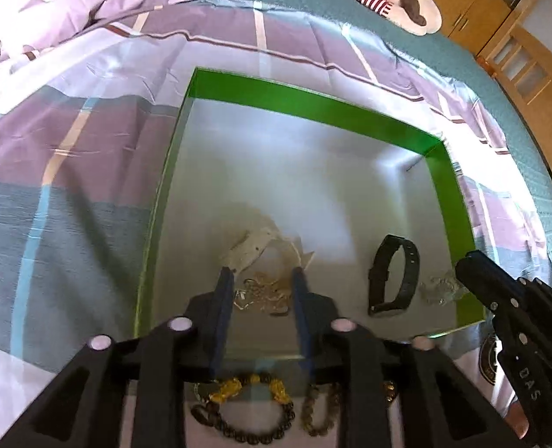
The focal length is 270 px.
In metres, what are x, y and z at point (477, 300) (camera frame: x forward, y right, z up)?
(0.194, 0.193, -0.076)

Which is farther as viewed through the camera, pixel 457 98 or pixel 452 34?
pixel 452 34

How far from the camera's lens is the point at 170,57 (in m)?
0.278

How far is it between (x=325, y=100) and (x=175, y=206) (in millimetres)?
160

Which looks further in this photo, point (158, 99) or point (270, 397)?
point (158, 99)

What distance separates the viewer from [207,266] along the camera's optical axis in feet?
0.662

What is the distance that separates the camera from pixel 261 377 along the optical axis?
179 mm

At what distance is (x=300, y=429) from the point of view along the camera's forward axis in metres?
0.171

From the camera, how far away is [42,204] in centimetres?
16.8

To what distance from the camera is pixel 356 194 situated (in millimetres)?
276

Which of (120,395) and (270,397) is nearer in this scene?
(120,395)

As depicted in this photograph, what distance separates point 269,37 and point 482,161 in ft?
1.575

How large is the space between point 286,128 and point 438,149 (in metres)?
0.182

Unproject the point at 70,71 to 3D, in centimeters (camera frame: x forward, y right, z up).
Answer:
(20.6, -24.3, 17.8)

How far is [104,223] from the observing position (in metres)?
0.186

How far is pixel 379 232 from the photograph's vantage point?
0.267 m

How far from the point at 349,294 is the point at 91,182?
0.828ft
